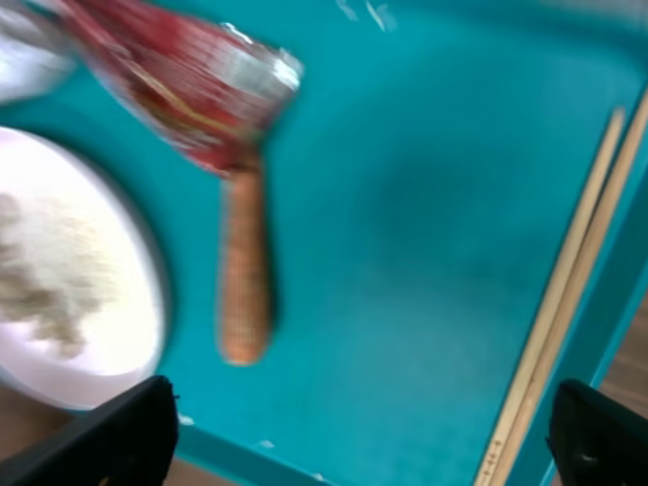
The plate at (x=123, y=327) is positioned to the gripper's left.
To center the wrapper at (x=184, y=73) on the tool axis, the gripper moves eight centimetres left and six centimetres up.
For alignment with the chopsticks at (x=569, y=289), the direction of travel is right.
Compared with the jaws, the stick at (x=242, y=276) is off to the left.
